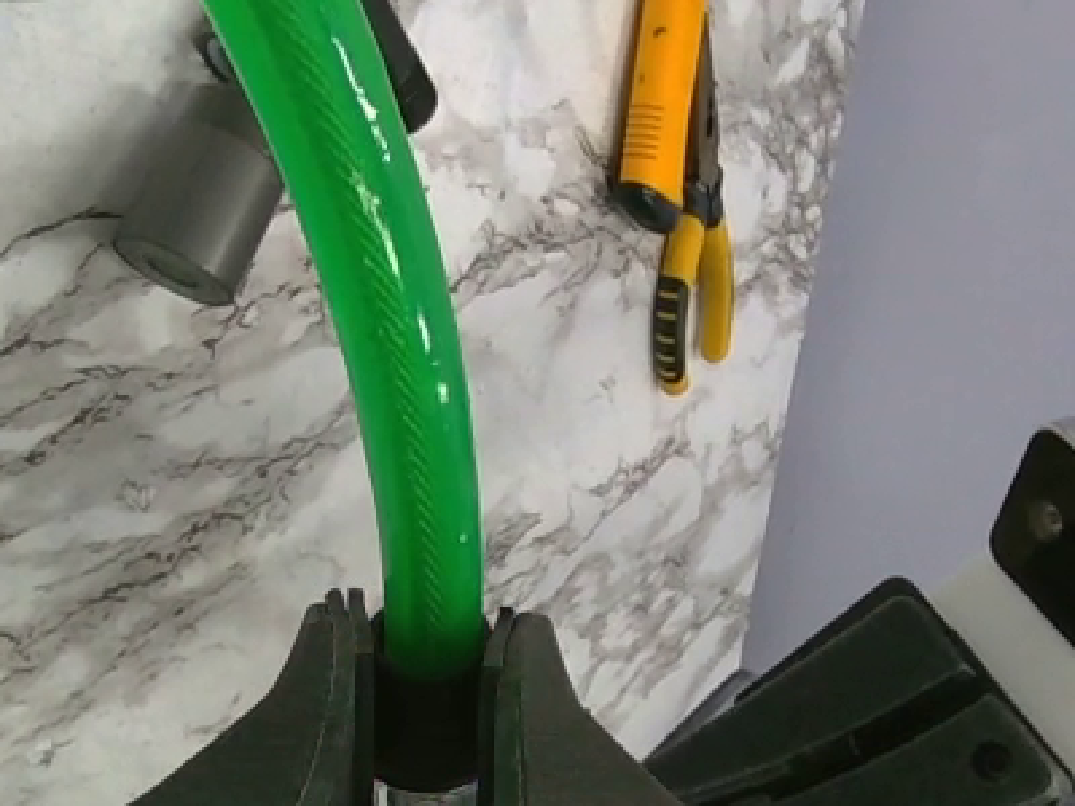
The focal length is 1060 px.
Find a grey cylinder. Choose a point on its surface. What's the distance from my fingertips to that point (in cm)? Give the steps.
Where the fingertips would meet: at (444, 635), depth ≈ 14.9 cm
Grey cylinder: at (194, 227), depth ≈ 21.7 cm
Forward = object depth - fingertip depth = 21.7 - 14.9 = 6.8 cm
Right of the fingertips ≈ -5.5 cm
Down from the fingertips ≈ -7.6 cm
Distance = √(forward² + right² + down²) = √(6.8² + (-5.5)² + (-7.6)²) = 11.6 cm
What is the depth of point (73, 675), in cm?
26.6
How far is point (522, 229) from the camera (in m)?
0.37
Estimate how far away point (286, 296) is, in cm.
28.9
